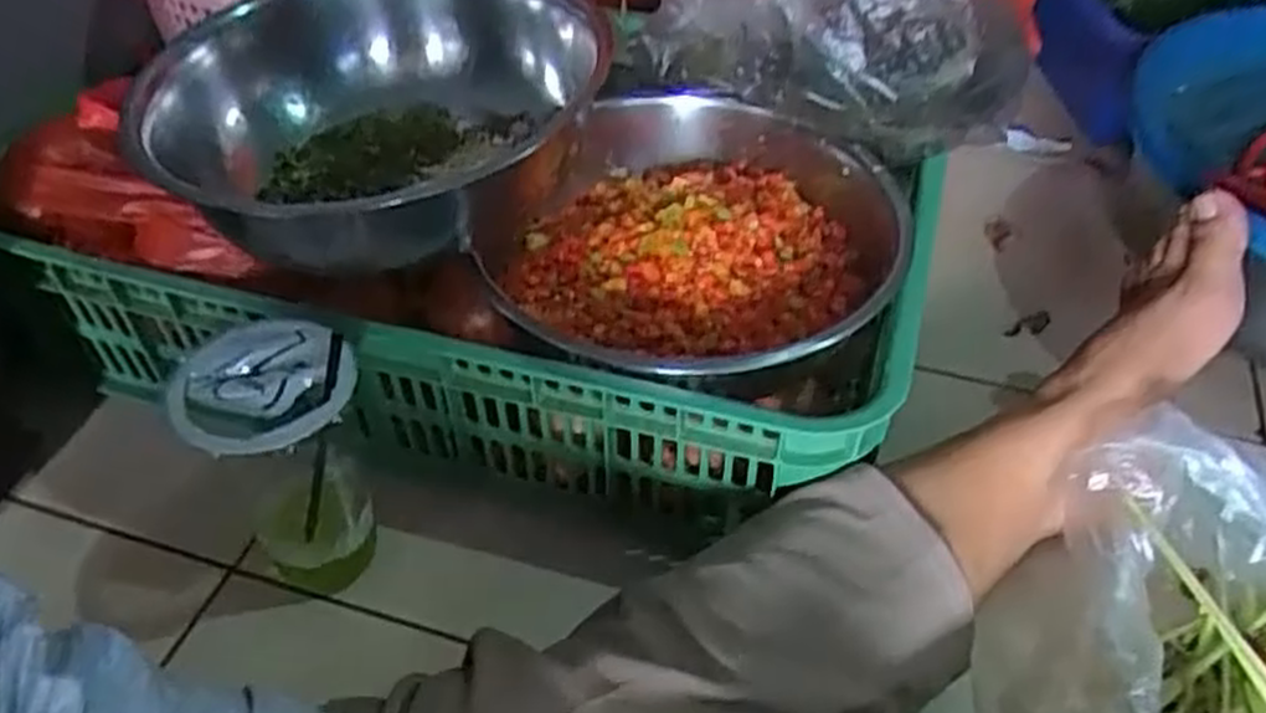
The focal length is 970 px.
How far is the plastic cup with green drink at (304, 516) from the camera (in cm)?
52.1
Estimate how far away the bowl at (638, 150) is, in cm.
56.7
